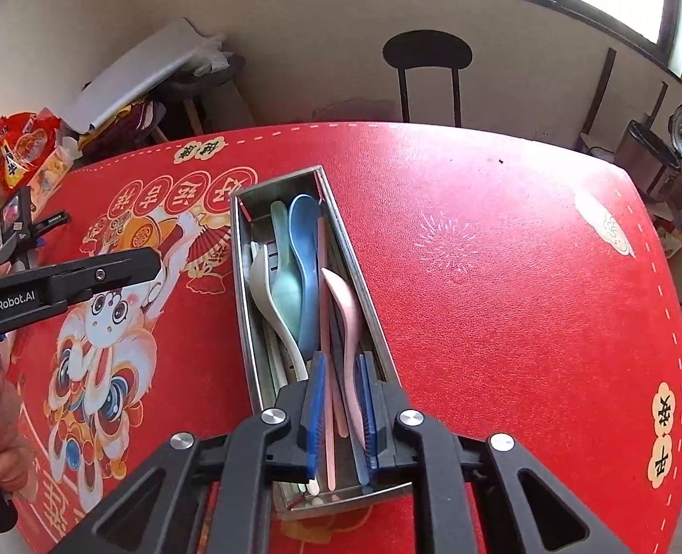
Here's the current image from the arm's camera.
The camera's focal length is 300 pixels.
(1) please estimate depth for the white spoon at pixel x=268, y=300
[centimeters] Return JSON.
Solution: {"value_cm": 22.1}
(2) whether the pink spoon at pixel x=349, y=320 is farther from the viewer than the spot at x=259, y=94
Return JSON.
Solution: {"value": false}
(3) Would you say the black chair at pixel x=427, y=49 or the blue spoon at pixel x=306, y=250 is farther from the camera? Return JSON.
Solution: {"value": "black chair"}
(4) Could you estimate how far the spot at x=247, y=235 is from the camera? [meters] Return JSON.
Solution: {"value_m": 0.283}
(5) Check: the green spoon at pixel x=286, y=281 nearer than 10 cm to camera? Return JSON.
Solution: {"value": false}
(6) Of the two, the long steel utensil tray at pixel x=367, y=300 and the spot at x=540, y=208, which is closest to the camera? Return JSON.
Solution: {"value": "long steel utensil tray at pixel x=367, y=300"}
